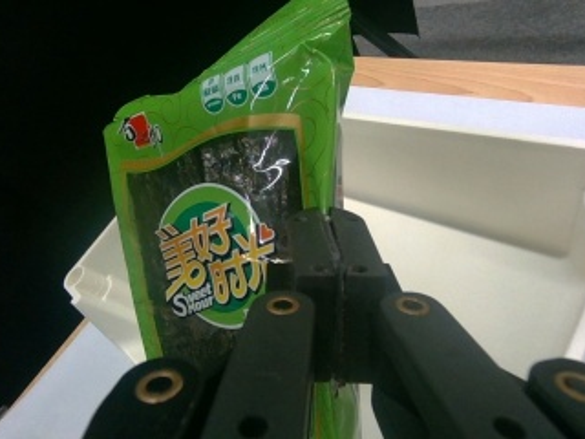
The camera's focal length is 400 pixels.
**Can you tell if the spot at <543, 344> is closer to the camera than the spot at <333, 357>? Reply YES or NO.**
NO

**Could you estimate how far the spot at <309, 75> is from the camera? Report lengths in mm. No need to be exact. Answer in a sentence.**
The camera is 111 mm from the spot at <309, 75>.

**What's the additional depth of the spot at <207, 154> compared with the spot at <335, 330>? Report lengths in mm. No need to be exact. Tell me briefly.**
53 mm.

**Which has the lower depth value, the spot at <4, 233> or the spot at <357, 182>? Tell me briefly.**
Going with the spot at <357, 182>.

**How distant is the spot at <333, 357> from the spot at <543, 344>? Report lengths in mm. No need to be exact. Tell me briefly.**
~173 mm

**Find the distance between the spot at <4, 233> and the spot at <335, 330>. Report lengths in mm. No need to be exact. Tell me briefly.**
About 1063 mm.

